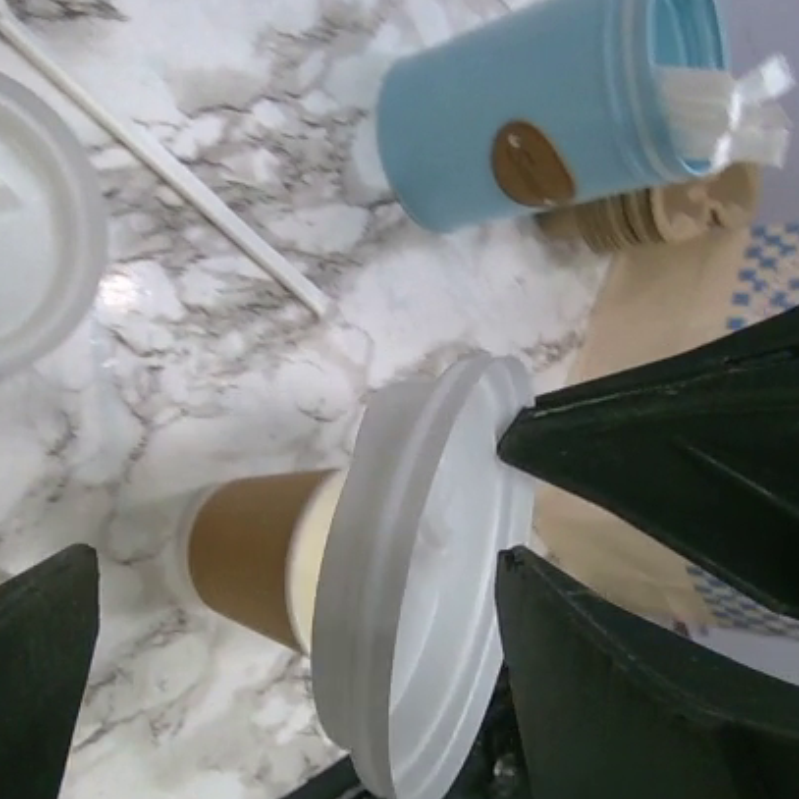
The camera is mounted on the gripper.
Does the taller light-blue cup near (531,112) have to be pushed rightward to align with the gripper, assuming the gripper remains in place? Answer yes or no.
no
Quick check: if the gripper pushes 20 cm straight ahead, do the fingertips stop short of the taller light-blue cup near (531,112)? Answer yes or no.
yes
